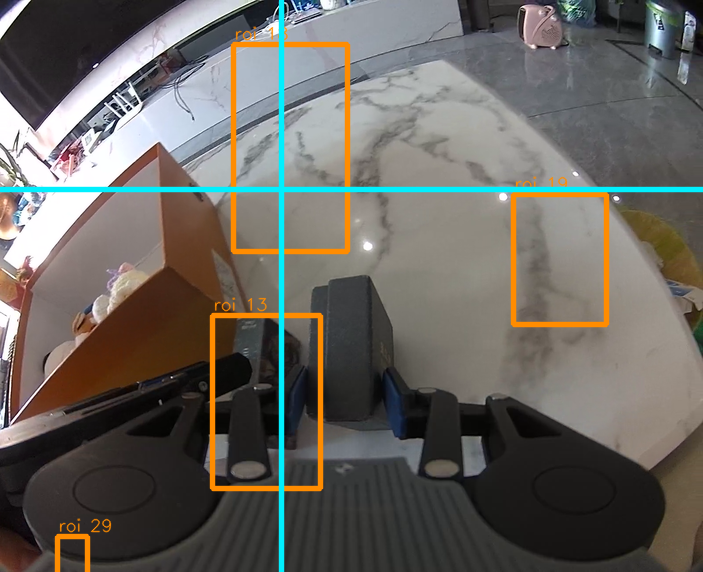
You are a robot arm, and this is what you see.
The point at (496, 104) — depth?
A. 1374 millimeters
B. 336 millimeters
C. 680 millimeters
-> B. 336 millimeters
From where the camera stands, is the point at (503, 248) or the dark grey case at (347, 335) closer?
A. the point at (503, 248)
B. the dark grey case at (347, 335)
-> B. the dark grey case at (347, 335)
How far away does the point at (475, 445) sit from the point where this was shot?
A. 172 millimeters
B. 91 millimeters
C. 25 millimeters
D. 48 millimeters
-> A. 172 millimeters
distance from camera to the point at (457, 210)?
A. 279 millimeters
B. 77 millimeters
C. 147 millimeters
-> A. 279 millimeters
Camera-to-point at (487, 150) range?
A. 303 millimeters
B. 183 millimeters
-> A. 303 millimeters
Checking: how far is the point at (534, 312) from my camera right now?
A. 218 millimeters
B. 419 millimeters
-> A. 218 millimeters
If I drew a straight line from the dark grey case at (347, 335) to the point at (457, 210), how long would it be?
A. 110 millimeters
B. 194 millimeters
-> B. 194 millimeters
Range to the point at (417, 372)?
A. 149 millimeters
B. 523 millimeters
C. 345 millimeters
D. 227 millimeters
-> D. 227 millimeters
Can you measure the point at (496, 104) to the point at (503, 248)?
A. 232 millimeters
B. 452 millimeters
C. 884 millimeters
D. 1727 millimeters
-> A. 232 millimeters
